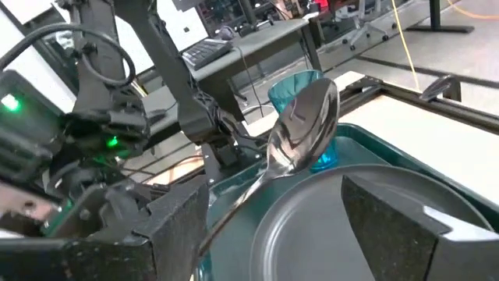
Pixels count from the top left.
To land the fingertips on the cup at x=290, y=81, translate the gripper 47 millimetres to the right, 2 millimetres up and 331 millimetres forward.
